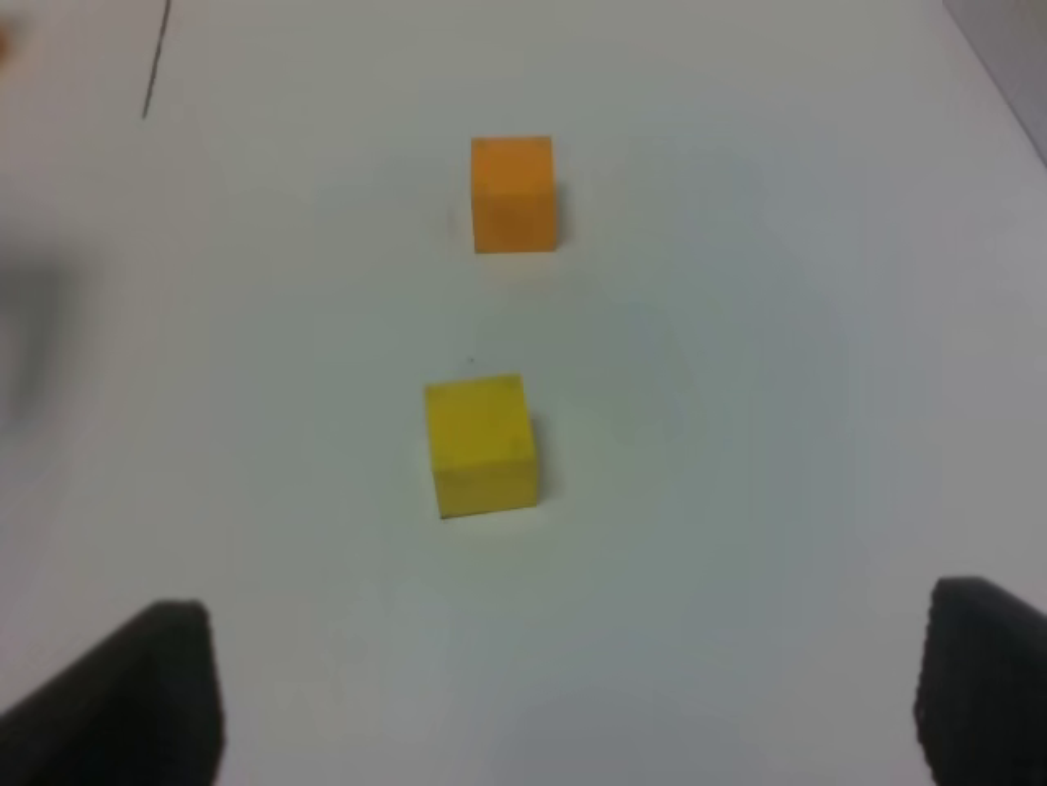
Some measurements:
- estimated width of the orange cube @ <514, 176>: 0.04 m
- required jaw opening for the yellow cube @ <481, 438>: 0.04 m
- the yellow cube @ <481, 438> depth from viewpoint: 0.38 m
- the orange cube @ <514, 176> depth: 0.47 m
